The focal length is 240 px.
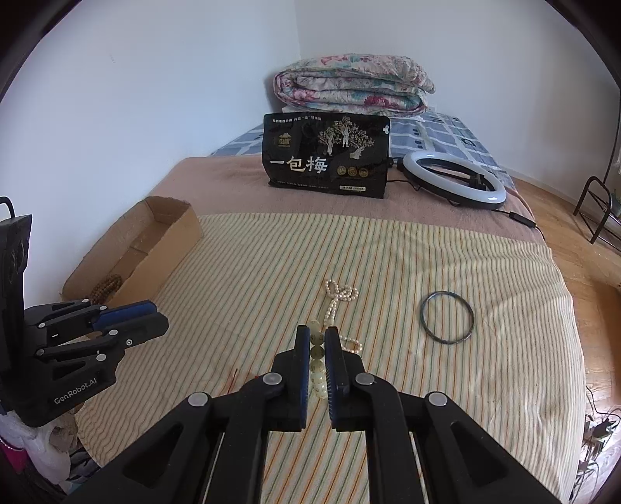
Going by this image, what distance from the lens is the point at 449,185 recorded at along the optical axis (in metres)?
0.37

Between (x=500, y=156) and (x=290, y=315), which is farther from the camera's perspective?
(x=500, y=156)

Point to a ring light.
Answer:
(454, 178)

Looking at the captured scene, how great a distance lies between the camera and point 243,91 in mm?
794

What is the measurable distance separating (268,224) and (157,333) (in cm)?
26.4

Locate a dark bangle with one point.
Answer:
[447,317]

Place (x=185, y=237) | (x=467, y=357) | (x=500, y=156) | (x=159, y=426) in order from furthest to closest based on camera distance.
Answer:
1. (x=500, y=156)
2. (x=185, y=237)
3. (x=467, y=357)
4. (x=159, y=426)

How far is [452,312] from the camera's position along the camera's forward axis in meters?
0.24

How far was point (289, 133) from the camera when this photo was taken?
39.1cm

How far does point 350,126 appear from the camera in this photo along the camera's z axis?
0.35 meters

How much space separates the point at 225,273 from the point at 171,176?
0.49 meters

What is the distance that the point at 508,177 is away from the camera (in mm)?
496

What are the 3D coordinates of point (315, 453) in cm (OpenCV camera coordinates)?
(0.3, 16.2, 16.4)

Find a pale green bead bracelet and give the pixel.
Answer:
[316,366]

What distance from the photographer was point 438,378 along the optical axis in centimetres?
19.8

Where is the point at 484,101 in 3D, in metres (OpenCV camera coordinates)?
(1.081, -1.059, 0.917)

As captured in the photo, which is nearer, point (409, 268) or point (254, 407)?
point (254, 407)

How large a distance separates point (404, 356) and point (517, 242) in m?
0.31

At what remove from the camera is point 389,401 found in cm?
6.2

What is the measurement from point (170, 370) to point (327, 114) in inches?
17.58
